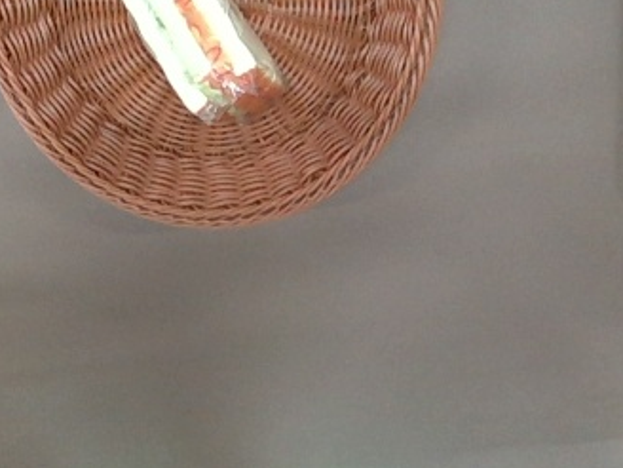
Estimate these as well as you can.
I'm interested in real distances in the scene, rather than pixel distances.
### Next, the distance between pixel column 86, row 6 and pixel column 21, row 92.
About 76 millimeters.

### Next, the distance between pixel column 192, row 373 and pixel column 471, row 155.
About 290 millimeters.

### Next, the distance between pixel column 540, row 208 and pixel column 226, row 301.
About 257 millimeters.

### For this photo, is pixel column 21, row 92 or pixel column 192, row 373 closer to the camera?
Pixel column 21, row 92.

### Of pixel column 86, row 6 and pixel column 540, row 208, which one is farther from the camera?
Pixel column 540, row 208.

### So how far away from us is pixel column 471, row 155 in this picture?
About 569 millimeters.

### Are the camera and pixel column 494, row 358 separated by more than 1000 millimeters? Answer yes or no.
No.

